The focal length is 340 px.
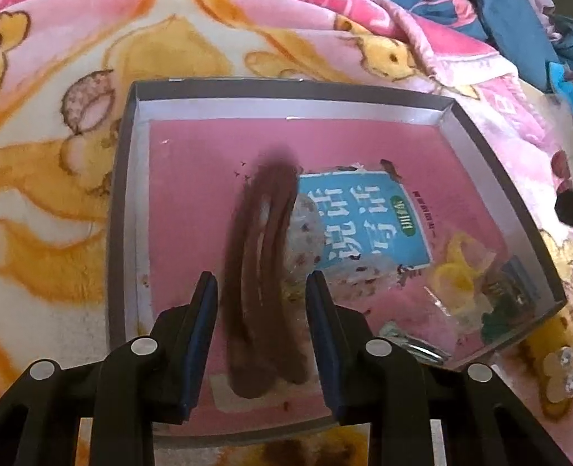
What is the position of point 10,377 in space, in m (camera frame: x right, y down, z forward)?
(-0.145, 0.084, 0.128)

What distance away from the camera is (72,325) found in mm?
155

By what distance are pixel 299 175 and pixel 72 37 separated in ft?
0.96

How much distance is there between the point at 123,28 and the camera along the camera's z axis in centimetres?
29.9

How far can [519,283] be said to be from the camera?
206mm

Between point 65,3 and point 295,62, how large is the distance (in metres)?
0.30

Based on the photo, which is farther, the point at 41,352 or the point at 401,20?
the point at 401,20

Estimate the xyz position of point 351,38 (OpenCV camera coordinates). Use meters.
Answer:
(0.080, -0.222, 0.347)

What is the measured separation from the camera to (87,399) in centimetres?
6.4

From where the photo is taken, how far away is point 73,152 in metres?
0.21

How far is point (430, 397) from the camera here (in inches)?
2.76

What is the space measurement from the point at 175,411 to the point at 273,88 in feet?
0.78

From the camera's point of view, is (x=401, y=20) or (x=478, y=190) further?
(x=401, y=20)

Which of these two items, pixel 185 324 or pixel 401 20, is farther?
pixel 401 20

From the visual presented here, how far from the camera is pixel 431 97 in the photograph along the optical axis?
0.30m

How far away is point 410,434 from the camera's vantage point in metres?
0.06

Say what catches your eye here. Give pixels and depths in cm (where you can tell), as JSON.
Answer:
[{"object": "gray-walled box", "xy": [127, 202], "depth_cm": 18.3}, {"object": "blue printed card", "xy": [360, 219], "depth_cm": 23.4}, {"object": "brown hair clip", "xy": [262, 269]}]

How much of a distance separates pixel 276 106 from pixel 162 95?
9.1cm
